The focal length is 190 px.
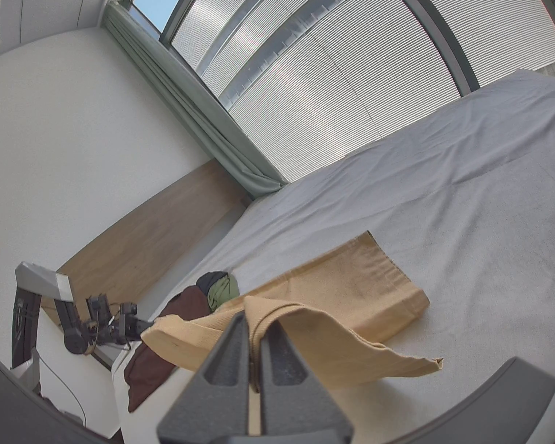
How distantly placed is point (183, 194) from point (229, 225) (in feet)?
1.26

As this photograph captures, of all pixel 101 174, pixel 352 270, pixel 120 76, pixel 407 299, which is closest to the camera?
pixel 407 299

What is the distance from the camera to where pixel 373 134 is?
101.8 centimetres

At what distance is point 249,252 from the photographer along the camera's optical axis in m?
0.72

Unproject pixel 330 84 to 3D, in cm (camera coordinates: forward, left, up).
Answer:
(94.0, -33.2, 79.1)

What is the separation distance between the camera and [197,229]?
1.14 metres

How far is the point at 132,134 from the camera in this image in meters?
0.98

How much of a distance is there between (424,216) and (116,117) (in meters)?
1.67

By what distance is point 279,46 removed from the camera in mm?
892

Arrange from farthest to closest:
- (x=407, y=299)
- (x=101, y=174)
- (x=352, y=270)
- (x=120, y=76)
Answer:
(x=120, y=76) > (x=101, y=174) > (x=352, y=270) > (x=407, y=299)

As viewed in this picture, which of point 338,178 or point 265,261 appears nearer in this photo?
point 265,261

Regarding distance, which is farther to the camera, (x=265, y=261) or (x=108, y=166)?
(x=108, y=166)

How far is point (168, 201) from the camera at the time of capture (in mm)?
1056

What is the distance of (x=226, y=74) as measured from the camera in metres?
1.10

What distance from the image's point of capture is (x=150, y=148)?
1061 mm

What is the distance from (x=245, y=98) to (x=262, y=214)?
33.18 inches

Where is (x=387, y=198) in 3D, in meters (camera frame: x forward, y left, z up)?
(0.467, -0.292, 0.060)

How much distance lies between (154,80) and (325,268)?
1.76m

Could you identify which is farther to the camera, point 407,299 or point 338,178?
point 338,178

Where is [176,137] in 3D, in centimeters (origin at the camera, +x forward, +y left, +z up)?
(122.0, 75.2, 63.6)

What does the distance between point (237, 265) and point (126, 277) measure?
2.056 ft

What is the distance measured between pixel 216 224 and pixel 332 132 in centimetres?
97.0

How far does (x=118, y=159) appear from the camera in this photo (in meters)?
0.89
